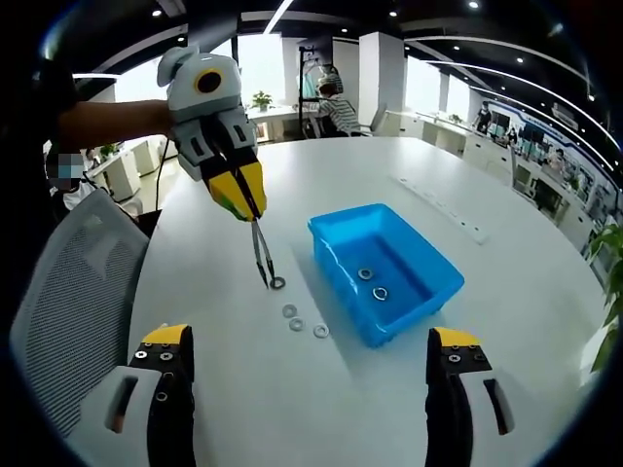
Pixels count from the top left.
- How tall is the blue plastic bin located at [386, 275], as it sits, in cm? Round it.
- approx. 5 cm
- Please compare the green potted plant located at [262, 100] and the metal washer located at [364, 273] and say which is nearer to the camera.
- the metal washer
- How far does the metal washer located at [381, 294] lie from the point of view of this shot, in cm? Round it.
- approx. 23 cm
